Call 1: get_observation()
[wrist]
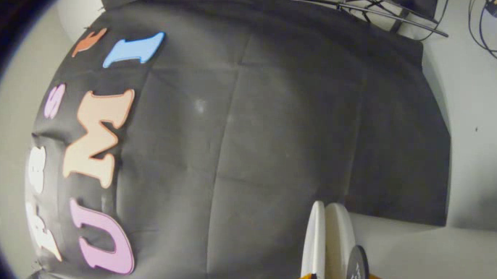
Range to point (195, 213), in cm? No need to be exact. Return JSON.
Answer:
{"estimate_cm": 59}
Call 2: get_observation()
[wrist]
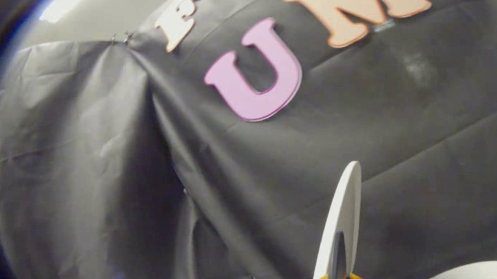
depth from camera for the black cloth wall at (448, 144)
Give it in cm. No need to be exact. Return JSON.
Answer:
{"estimate_cm": 38}
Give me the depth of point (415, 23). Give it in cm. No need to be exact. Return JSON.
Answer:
{"estimate_cm": 41}
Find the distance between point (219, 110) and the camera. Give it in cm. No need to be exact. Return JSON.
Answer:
{"estimate_cm": 73}
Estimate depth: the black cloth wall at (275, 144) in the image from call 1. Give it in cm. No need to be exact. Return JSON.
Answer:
{"estimate_cm": 56}
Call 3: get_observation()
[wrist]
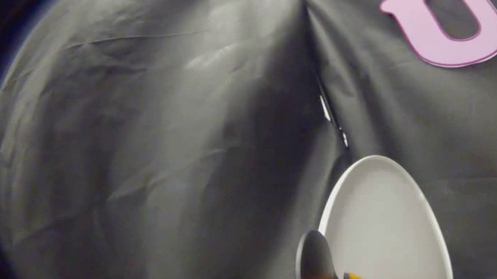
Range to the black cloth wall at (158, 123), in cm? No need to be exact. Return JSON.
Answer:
{"estimate_cm": 42}
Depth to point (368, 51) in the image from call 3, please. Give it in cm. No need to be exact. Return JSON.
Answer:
{"estimate_cm": 50}
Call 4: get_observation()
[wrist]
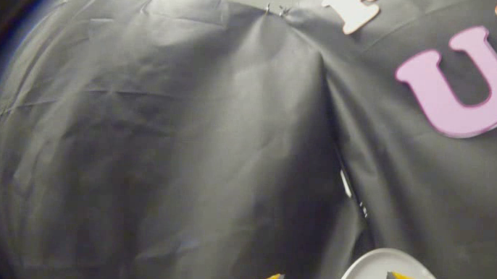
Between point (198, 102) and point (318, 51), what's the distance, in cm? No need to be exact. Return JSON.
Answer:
{"estimate_cm": 56}
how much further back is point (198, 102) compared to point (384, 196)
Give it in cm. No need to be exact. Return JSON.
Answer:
{"estimate_cm": 11}
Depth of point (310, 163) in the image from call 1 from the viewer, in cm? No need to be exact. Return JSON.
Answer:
{"estimate_cm": 53}
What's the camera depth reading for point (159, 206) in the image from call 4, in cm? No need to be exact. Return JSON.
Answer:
{"estimate_cm": 39}
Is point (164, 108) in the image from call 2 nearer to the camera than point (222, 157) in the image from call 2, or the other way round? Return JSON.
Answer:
{"estimate": "point (222, 157) in the image from call 2"}
